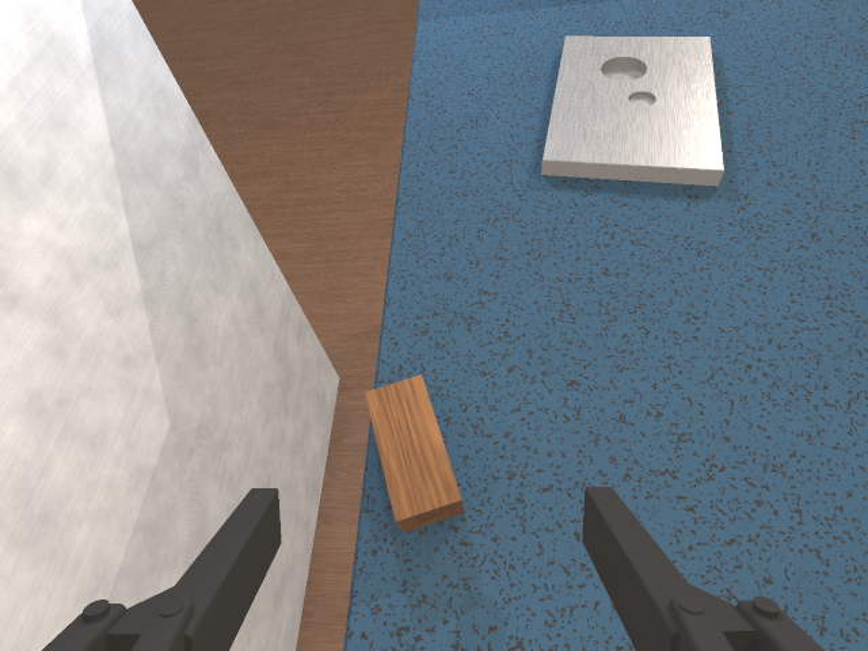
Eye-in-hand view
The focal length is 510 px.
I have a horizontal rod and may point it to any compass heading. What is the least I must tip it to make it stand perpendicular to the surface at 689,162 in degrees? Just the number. 88
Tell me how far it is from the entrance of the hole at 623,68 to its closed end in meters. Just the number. 0.008
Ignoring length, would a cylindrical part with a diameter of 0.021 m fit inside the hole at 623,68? Yes
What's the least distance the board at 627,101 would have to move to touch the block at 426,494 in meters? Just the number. 0.179
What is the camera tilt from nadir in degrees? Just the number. 35
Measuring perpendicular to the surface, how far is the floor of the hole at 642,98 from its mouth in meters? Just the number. 0.004
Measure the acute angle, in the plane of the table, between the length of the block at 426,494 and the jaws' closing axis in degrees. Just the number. 74
